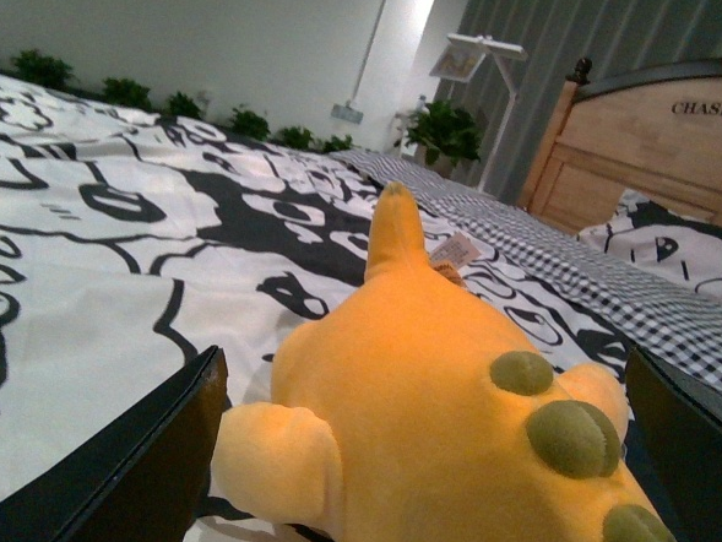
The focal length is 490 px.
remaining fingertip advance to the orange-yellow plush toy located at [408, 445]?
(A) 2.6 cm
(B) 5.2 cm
A
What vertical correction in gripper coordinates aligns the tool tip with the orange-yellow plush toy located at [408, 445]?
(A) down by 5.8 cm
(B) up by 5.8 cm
A
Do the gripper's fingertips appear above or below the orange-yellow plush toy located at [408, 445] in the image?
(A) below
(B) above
B
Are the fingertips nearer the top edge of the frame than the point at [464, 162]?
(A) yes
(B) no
B
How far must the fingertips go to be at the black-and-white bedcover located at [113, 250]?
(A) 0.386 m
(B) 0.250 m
A
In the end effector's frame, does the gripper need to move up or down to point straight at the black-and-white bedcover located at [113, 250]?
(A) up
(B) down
B
